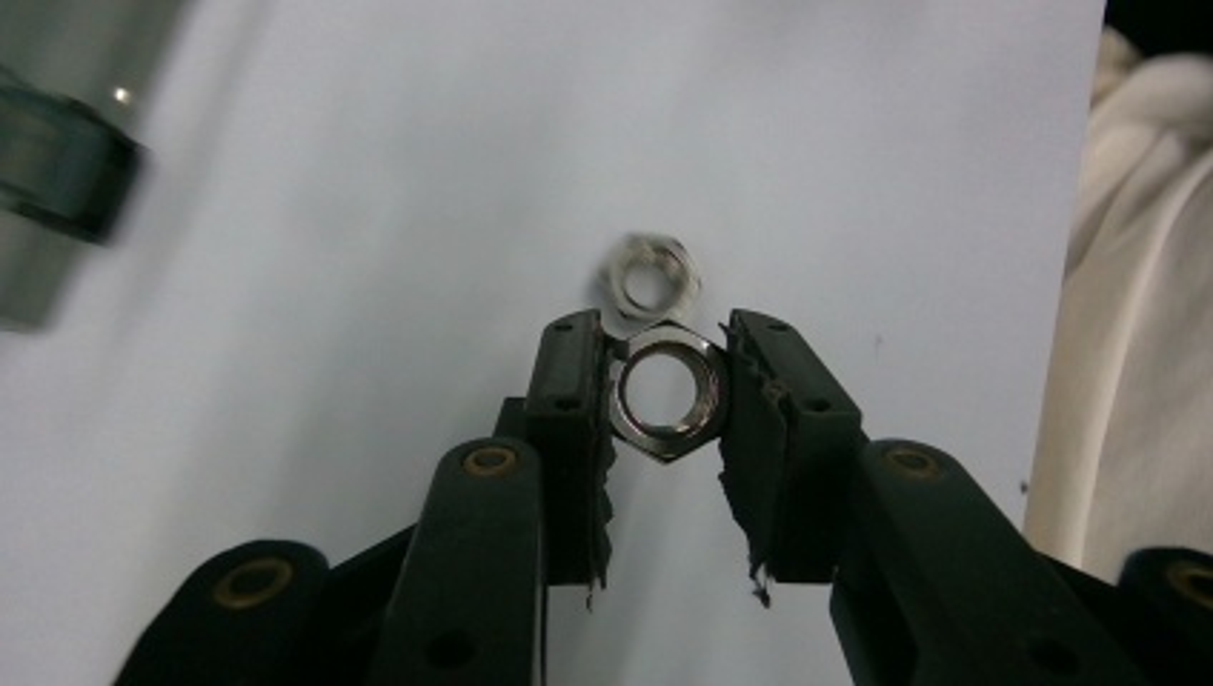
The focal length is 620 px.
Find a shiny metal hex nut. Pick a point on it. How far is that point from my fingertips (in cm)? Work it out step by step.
Where the fingertips would meet: at (659, 384), depth ≈ 11.4 cm
Shiny metal hex nut: at (668, 441), depth ≈ 9.0 cm
Ahead = object depth - fingertip depth = 9.0 - 11.4 = -2.4 cm
Right of the fingertips ≈ -0.1 cm
Down from the fingertips ≈ 0.7 cm
Distance = sqrt(ahead^2 + right^2 + down^2) = sqrt((-2.4)^2 + (-0.1)^2 + 0.7^2) = 2.5 cm
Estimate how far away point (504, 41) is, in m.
0.163
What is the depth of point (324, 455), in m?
0.146
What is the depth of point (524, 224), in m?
0.156
